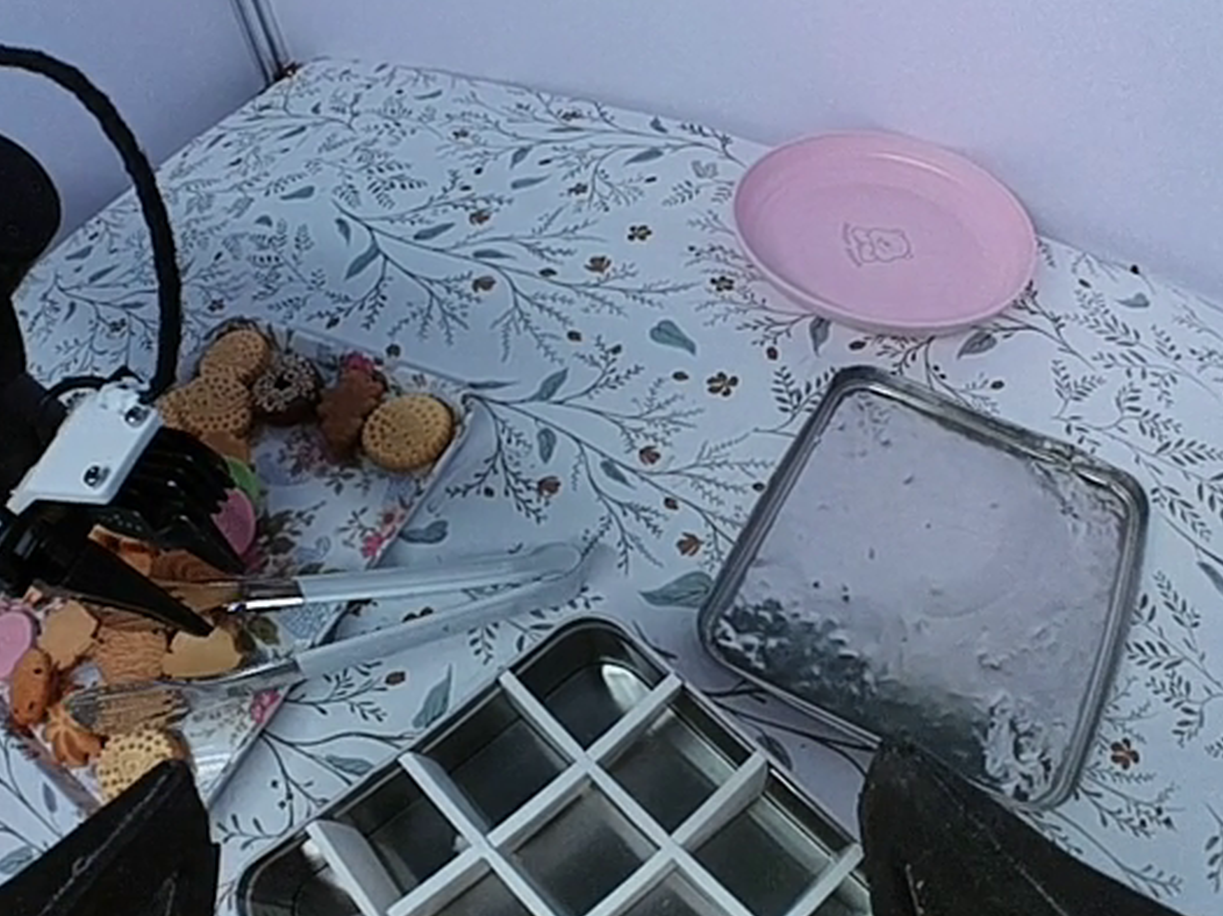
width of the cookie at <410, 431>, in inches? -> 1.9 in
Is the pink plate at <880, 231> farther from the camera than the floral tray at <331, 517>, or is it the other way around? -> the pink plate
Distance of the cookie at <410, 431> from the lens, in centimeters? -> 41.4 cm
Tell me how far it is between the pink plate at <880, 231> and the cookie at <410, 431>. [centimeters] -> 32.0 cm
